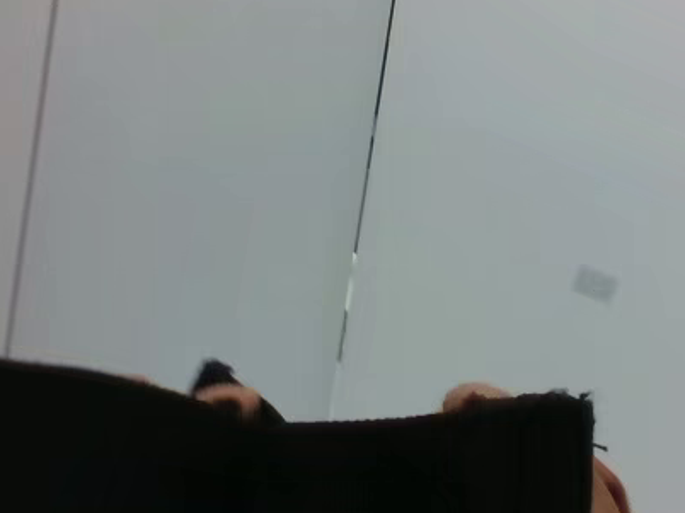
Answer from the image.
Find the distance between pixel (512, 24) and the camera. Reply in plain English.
Pixel (512, 24) sits 88.0 centimetres from the camera.
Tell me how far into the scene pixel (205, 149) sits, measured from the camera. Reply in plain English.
In this image, the depth of pixel (205, 149) is roughly 67.9 centimetres.
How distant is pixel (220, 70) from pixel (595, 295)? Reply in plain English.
A string stretched from pixel (595, 295) to pixel (220, 70) would measure 34.6 centimetres.
